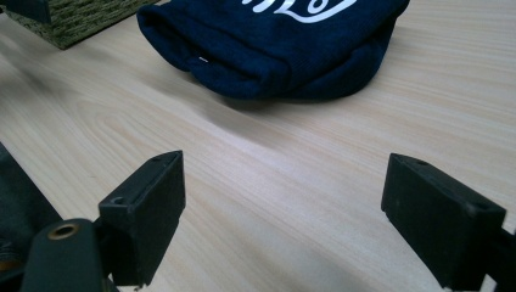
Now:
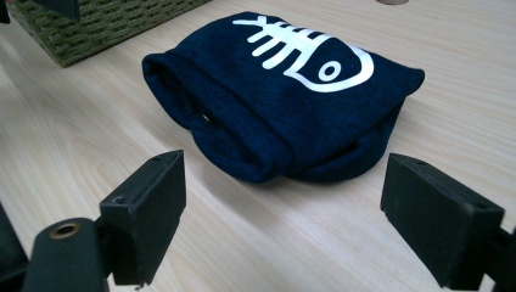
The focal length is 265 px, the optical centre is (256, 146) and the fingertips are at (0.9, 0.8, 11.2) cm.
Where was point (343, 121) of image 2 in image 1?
[335, 37]
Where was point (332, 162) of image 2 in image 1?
[329, 73]
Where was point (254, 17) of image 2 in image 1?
out of view
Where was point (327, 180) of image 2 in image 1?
[326, 97]
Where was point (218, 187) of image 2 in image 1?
[221, 119]
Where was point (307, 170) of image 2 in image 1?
[305, 85]
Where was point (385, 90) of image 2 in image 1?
[372, 5]
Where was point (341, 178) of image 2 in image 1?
[339, 92]
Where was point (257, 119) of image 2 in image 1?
[252, 50]
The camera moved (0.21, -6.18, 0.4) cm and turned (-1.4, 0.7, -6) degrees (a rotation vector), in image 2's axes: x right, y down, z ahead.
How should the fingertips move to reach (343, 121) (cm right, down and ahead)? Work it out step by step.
Match in image 1: (335, 37)
Lens distortion: small
With the camera's turn undone = (335, 37) rotated by (1.4, -0.7, 6) degrees = (344, 39)
Disparity in y = 39 − 121 = -82 px
Pixels from centre = 39 − 146 = -107 px
Depth = (focal length × move down − pixels from centre × move ahead) ÷ disparity = (265 × (-6.18) − (-107) × 0.4) ÷ (-82) = (-1637.7 − (-42.8)) ÷ (-82) = -1594.9 ÷ (-82) = 19.5 cm
Right of the camera = (x − centre x) × depth ÷ focal length = (343 − 256) × 19.5 ÷ 265 = 6.4 cm
Down from the camera = (y − centre y) × depth ÷ focal length = (121 − 146) × 19.5 ÷ 265 = -1.8 cm
From the fingertips = (right, down, depth) − fingertips = (6.4, -1.8, 19.5) − (0.9, 0.8, 11.2) = (5.5, -2.6, 8.3) cm
Between the fingers? no
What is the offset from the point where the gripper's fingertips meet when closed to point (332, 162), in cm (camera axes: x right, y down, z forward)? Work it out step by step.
Match in image 1: (329, 73)
Lens distortion: small
With the camera's turn undone = (329, 73) rotated by (1.4, -0.7, 6) degrees = (334, 74)
Disparity in y = 74 − 162 = -88 px
Pixels from centre = 74 − 146 = -72 px
Depth = (focal length × move down − pixels from centre × move ahead) ÷ disparity = (265 × (-6.18) − (-72) × 0.4) ÷ (-88) = (-1637.7 − (-28.8)) ÷ (-88) = -1608.9 ÷ (-88) = 18.3 cm
Right of the camera = (x − centre x) × depth ÷ focal length = (332 − 256) × 18.3 ÷ 265 = 5.2 cm
Down from the camera = (y − centre y) × depth ÷ focal length = (162 − 146) × 18.3 ÷ 265 = 1.1 cm
From the fingertips = (right, down, depth) − fingertips = (5.2, 1.1, 18.3) − (0.9, 0.8, 11.2) = (4.3, 0.3, 7.1) cm
Between the fingers? no
